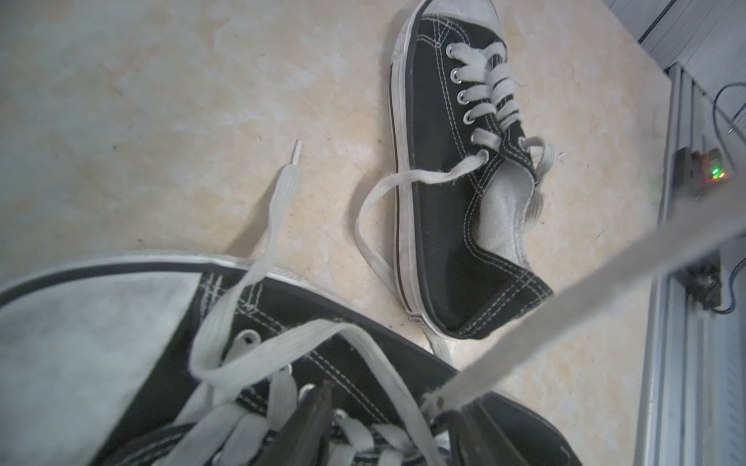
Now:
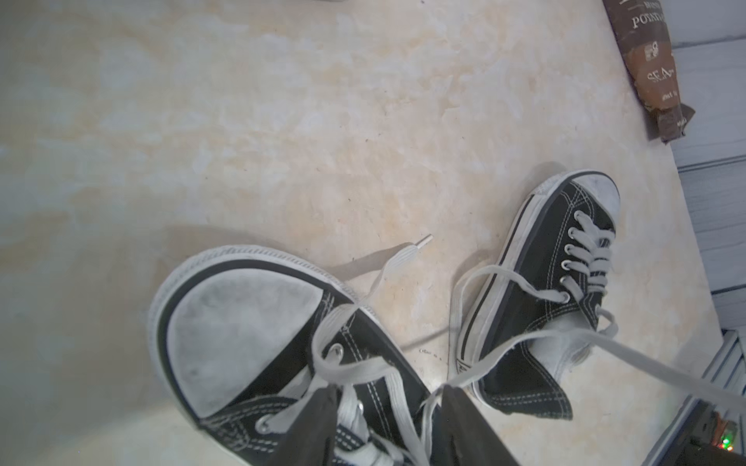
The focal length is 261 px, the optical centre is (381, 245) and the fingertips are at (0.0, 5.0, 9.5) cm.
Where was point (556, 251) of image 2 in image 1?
[449, 110]
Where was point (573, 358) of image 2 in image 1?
[527, 216]
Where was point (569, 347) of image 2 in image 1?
[516, 208]
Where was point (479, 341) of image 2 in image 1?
[413, 280]
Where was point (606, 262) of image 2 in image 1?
[508, 81]
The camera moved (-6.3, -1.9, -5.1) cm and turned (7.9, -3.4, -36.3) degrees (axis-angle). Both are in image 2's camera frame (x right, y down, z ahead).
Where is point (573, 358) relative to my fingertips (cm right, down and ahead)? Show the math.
In image 1: (527, 216)
Lens distortion: small
Without the rotation = (527, 216) rotated by (-7.9, 3.4, 36.3) degrees = (527, 351)
Parallax in x = 527 - 573 = -46 px
Pixels from centre = 527 - 381 = 146 px
Depth = (focal length * move right - pixels from centre * move ahead) / parallax = (261 * (-6.3) - 146 * (-5.1)) / (-46) = (-1644.3 - (-744.6)) / (-46) = -899.7 / (-46) = 19.6 cm
Right of the camera: about 14.4 cm
Down from the camera: about 7.8 cm
Offset = (right, down, depth) - fingertips = (14.4, 7.8, 19.6) - (0.0, 5.0, 9.5) = (14.4, 2.8, 10.1) cm
Between the fingers? no
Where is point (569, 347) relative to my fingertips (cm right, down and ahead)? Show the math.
In image 1: (516, 208)
Lens distortion: small
Without the rotation = (516, 208) rotated by (-7.9, 3.4, 36.3) degrees = (521, 337)
Parallax in x = 521 - 569 = -48 px
Pixels from centre = 521 - 381 = 140 px
Depth = (focal length * move right - pixels from centre * move ahead) / parallax = (261 * (-6.3) - 140 * (-5.1)) / (-48) = (-1644.3 - (-714)) / (-48) = -930.3 / (-48) = 19.4 cm
Right of the camera: about 13.9 cm
Down from the camera: about 7.0 cm
Offset = (right, down, depth) - fingertips = (13.9, 7.0, 19.4) - (0.0, 5.0, 9.5) = (13.9, 2.0, 9.9) cm
Between the fingers? no
